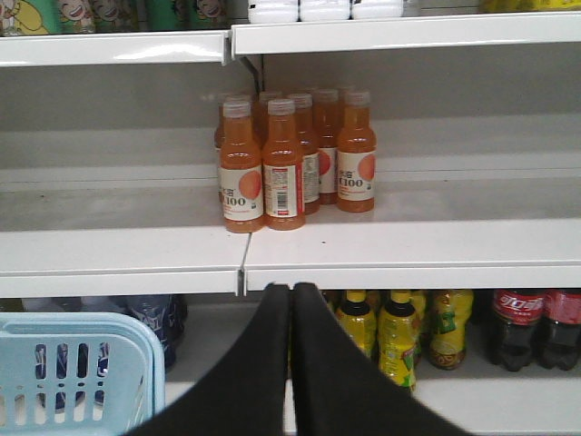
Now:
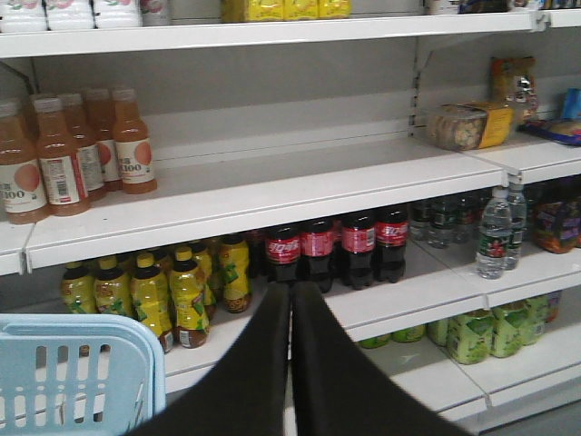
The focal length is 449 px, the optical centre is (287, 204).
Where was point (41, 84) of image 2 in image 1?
[267, 82]
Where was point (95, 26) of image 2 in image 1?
[350, 17]
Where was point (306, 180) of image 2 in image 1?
[576, 224]
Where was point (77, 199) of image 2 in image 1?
[295, 213]
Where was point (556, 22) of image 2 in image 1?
out of view
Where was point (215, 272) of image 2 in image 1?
[425, 315]
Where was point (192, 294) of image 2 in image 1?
[405, 345]
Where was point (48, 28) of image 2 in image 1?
[299, 19]
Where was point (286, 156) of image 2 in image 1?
[533, 184]
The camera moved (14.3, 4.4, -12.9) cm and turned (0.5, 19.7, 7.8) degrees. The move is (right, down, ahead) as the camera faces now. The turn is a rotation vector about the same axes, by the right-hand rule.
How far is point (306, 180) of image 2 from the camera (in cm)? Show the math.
Same point in image 1: (576, 224)
Lens distortion: small
Without the rotation = (576, 224) rotated by (-0.5, -19.7, -7.8) degrees = (392, 201)
Disparity in x = 392 - 306 = 86 px
Pixels from centre = 392 - 287 = 105 px
Depth = (focal length × move right - pixels from centre × move ahead) / disparity = (449 × 14.3 - 105 × (-12.9)) / 86 = (6420.7 - (-1354.5)) / 86 = 7775.2 / 86 = 90.4 cm
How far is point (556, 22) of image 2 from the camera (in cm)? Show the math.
Same point in image 1: out of view, so can't triangulate
Depth ≈ 82.4 cm
